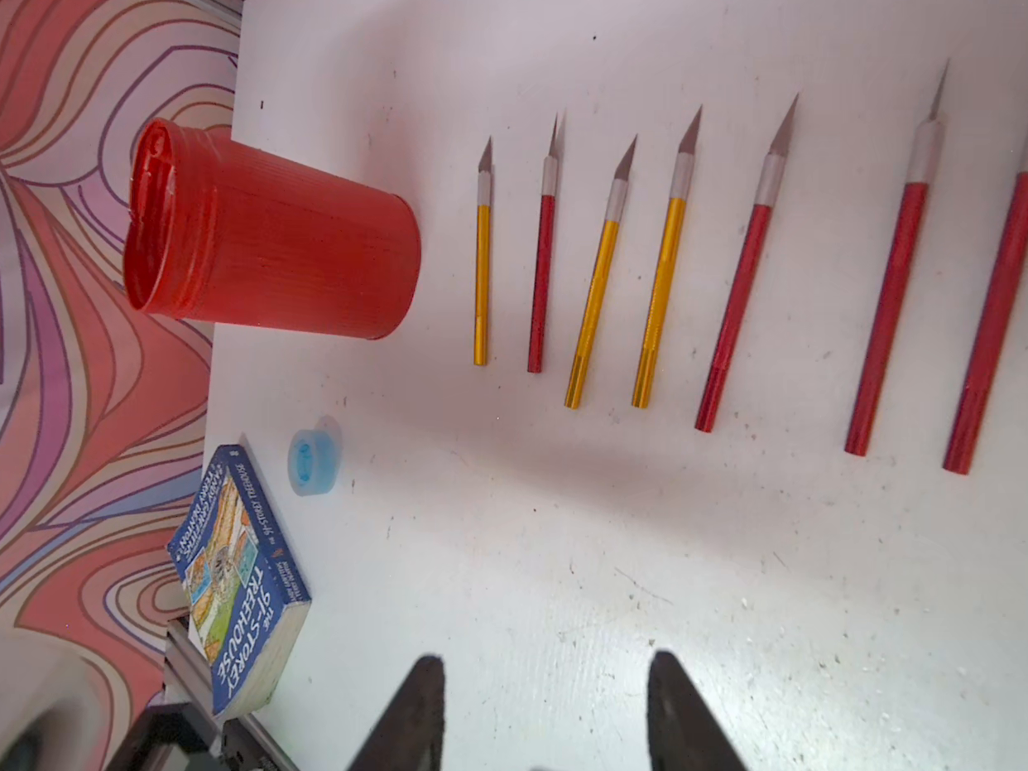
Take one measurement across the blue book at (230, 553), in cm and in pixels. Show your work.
Actual span ≈ 21.2 cm
Edges: (205, 471), (272, 690)
Span in pixels = √((272 - 205)² + (690 - 471)²) = 229 px
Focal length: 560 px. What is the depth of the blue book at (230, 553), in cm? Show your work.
Distance = focal length · actual span / span in pixels = 560 · 21.2 / 229 = 51.8 cm
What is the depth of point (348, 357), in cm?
45.9
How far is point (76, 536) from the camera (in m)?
0.62
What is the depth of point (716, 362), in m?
0.25
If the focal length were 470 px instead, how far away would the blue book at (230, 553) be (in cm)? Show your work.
Distance = focal length · actual span / span in pixels = 470 · 21.2 / 229 = 43.5 cm
